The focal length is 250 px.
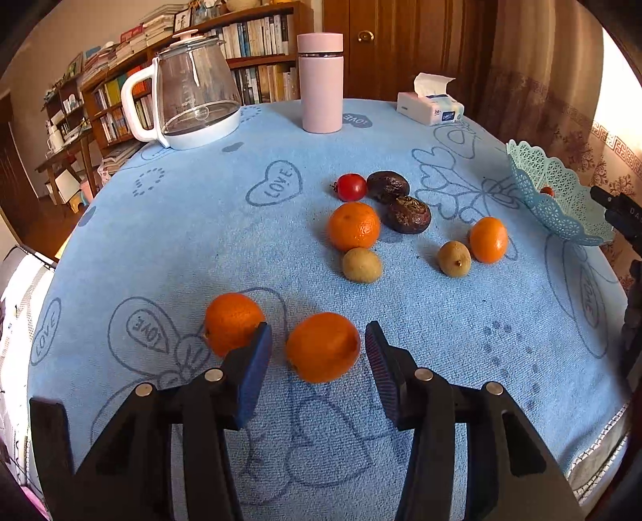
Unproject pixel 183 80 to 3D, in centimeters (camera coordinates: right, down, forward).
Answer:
(-21.1, -28.8, 26.2)

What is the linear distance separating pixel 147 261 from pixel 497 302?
0.999 feet

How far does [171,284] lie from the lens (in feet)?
0.57

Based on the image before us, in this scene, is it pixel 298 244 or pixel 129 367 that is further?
pixel 298 244

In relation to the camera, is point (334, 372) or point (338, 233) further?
point (338, 233)

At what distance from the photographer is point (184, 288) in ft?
0.56

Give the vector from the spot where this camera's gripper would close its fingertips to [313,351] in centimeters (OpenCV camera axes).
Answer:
(-0.2, 0.6, -2.1)

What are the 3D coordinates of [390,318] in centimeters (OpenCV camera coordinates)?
(4.8, 3.6, 15.9)

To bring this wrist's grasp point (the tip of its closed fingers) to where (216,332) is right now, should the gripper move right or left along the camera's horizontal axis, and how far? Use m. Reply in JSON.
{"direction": "left", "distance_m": 0.055}

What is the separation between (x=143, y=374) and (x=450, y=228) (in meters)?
0.28

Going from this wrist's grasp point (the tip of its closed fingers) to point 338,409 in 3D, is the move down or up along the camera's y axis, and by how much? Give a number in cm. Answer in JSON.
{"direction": "down", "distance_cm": 4.6}

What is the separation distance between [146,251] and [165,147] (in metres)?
0.26

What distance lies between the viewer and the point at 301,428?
0.369ft

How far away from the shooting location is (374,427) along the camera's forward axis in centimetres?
11.1

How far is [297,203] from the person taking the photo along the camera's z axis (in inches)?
9.13

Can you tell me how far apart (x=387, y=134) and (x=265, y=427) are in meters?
0.40

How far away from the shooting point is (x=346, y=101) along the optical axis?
452mm

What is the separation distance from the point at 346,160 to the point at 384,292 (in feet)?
0.62

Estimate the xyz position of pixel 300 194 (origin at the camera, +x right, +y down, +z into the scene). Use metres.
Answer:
(-0.018, -0.070, 0.241)

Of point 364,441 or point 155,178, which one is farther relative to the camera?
point 155,178

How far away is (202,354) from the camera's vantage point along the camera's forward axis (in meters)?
0.14

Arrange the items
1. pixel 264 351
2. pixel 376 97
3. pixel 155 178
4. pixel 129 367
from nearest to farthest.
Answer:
pixel 264 351 < pixel 129 367 < pixel 155 178 < pixel 376 97

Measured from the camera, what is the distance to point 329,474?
95mm

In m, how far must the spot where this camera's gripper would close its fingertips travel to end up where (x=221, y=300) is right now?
0.06

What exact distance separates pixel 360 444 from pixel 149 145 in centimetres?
54.5

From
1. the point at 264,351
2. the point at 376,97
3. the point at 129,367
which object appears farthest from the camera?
the point at 376,97

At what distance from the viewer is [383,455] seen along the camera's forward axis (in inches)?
3.96
